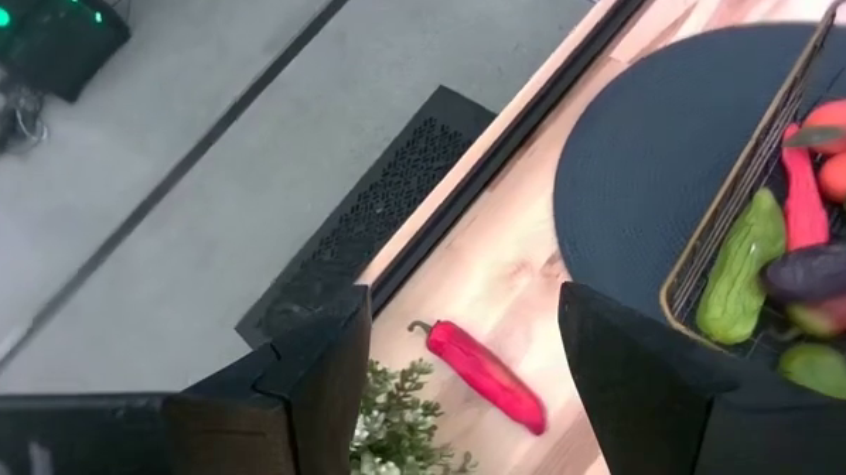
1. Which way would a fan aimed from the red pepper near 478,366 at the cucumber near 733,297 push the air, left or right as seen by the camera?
Right.
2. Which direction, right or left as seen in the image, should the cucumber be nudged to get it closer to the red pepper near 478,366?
Left.
